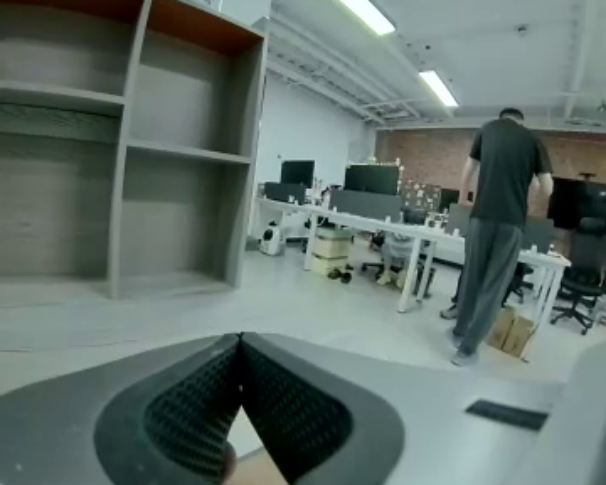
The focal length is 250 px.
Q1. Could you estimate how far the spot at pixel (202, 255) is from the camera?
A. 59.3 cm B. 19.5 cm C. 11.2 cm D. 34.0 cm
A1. A

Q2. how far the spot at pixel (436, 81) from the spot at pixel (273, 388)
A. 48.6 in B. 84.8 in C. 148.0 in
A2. C

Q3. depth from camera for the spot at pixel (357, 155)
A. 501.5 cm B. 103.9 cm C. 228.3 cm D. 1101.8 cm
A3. A

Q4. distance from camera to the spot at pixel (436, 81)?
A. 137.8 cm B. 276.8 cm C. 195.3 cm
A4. B

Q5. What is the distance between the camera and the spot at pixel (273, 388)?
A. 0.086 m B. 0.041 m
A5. A

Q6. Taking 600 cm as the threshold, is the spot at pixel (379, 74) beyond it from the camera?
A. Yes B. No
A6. B

